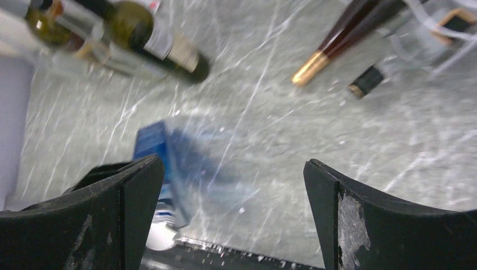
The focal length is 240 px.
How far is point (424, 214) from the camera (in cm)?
6.0
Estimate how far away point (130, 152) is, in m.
0.554
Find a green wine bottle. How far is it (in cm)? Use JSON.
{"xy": [46, 30], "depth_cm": 39.1}
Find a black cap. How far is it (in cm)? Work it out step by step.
Position in the image: (370, 79)
Edge pixels: (354, 93), (379, 71)
Size in pixels = √((379 - 354)² + (93 - 71)²) = 33 px
Physical size ≈ 4.7 cm
Depth = focal length · physical size / size in pixels = 240 · 4.7 / 33 = 34.2 cm
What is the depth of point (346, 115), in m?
0.411
